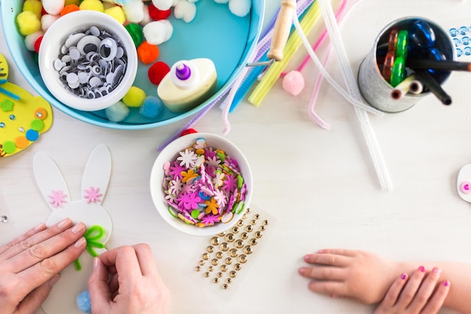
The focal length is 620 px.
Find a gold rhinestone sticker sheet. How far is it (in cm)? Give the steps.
Position in the image: (233, 249)
Opposite edges: (206, 278), (265, 214)
Apparent size = √((265 − 206)² + (278 − 214)²) = 87 px
Actual size ≈ 9.9 cm
Distance = focal length × actual size ÷ apparent size = 620 × 9.9 ÷ 87 = 70.6 cm
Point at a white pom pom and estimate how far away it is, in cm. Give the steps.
Position in the image: (158, 32)
Opposite edges: (144, 36), (172, 27)
Apparent size = √((172 − 144)² + (36 − 27)²) = 29 px
Actual size ≈ 3.3 cm
Distance = focal length × actual size ÷ apparent size = 620 × 3.3 ÷ 29 = 70.6 cm
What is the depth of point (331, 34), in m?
0.70
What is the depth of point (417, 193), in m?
0.71
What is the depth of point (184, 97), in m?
0.64
